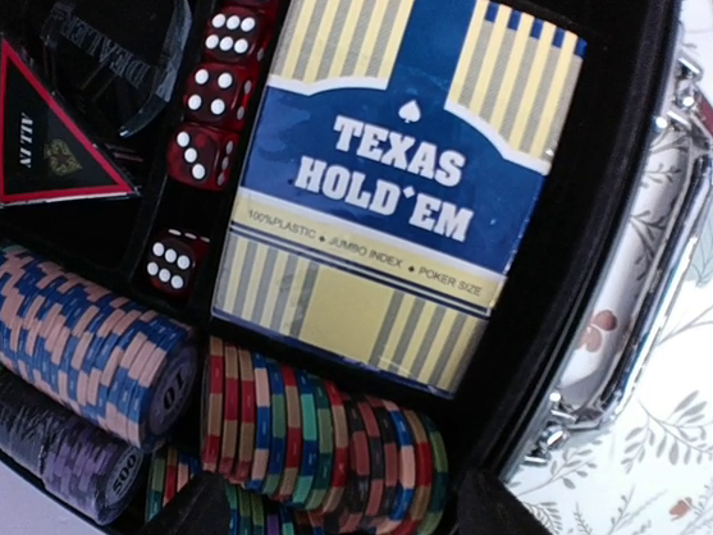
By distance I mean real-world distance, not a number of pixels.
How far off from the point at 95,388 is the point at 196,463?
1.60 inches

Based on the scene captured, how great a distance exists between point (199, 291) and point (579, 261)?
0.092m

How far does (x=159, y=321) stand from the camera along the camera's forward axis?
10.8 centimetres

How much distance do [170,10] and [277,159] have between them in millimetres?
63

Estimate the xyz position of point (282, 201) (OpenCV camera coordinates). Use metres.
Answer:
(-0.017, -0.015, 0.097)

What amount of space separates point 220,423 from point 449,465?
58 millimetres

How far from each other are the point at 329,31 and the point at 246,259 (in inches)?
2.21

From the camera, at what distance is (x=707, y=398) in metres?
0.119

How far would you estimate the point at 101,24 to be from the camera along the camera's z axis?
0.107 metres

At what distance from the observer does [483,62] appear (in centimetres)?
8.3

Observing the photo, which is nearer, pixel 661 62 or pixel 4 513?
pixel 661 62

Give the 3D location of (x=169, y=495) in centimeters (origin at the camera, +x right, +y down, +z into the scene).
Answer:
(-5.5, 6.7, 10.8)

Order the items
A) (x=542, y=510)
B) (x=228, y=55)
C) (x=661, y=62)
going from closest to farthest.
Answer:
(x=661, y=62) → (x=228, y=55) → (x=542, y=510)

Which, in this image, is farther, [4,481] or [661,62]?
[4,481]

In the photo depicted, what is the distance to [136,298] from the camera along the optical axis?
0.365ft

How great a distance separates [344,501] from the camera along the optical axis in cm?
9.6

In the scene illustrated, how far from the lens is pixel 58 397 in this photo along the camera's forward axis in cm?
9.9

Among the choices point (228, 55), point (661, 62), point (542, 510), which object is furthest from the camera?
point (542, 510)

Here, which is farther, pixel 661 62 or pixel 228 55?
pixel 228 55

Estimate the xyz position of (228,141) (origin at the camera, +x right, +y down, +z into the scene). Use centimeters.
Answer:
(-3.3, -3.3, 10.6)

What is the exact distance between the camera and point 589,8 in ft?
0.313

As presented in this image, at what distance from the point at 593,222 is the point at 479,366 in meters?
0.043

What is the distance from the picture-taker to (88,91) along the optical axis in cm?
11.1
